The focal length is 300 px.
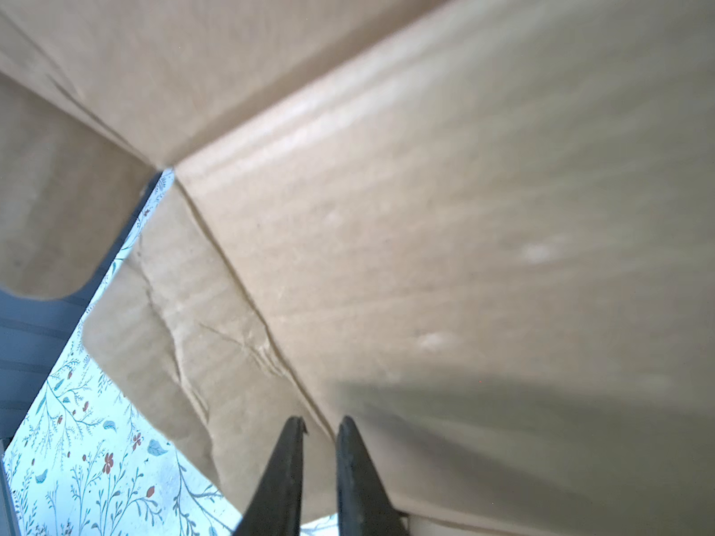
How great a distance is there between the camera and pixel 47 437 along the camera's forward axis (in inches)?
13.84

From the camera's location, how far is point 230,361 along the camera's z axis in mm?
112

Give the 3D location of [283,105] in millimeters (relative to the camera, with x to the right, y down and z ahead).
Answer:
(-16, -31, 60)

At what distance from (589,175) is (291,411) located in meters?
0.12

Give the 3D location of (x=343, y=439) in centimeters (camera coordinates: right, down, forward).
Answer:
(-0.4, 4.4, 8.4)

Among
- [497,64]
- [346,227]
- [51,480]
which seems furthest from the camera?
[51,480]

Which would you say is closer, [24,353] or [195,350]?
[195,350]

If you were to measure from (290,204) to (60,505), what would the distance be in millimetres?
462

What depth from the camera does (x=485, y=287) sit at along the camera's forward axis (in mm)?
66

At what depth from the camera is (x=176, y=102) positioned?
0.06 metres

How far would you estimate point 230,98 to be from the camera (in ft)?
0.20

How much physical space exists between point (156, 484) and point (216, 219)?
29.9 cm

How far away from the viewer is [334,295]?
0.09m

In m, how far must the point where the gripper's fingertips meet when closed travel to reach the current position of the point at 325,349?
0.02

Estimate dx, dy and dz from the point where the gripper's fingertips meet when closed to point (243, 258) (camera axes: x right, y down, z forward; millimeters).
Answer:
(-25, -51, 1)

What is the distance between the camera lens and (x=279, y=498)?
0.202 feet

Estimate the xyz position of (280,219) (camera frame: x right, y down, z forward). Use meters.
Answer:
(-0.021, -0.012, 0.080)

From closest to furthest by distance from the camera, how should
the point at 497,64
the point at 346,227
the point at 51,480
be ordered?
the point at 497,64 → the point at 346,227 → the point at 51,480

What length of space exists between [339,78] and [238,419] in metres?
0.12

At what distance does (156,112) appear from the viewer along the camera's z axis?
64 mm

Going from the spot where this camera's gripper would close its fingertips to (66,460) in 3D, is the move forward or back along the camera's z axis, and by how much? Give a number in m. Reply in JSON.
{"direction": "forward", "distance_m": 0.226}

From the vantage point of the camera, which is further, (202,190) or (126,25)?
(202,190)

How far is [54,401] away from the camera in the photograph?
37.4cm

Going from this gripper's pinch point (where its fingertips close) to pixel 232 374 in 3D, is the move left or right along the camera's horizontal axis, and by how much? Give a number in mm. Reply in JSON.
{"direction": "left", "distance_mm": 36}

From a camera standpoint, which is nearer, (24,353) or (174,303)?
(174,303)

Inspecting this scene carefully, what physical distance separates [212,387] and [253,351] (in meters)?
0.02
